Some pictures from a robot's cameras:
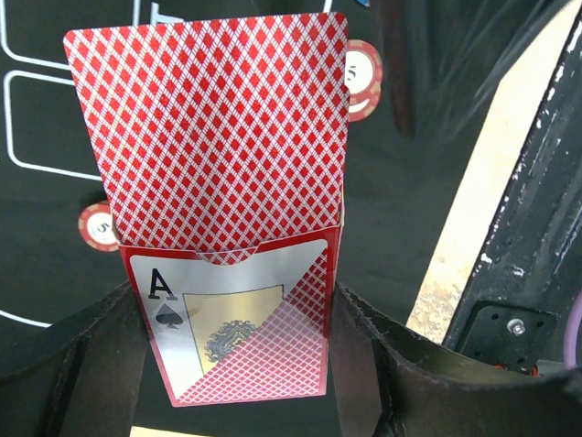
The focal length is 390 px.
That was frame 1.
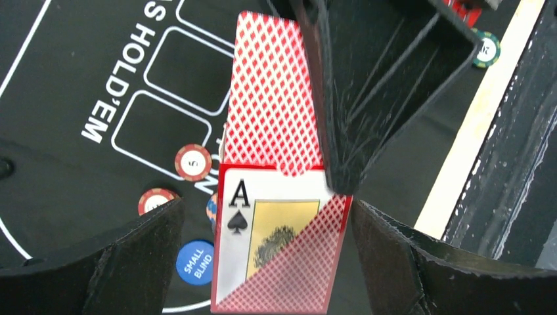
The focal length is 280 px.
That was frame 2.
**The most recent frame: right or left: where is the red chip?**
left

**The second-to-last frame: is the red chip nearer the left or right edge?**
left

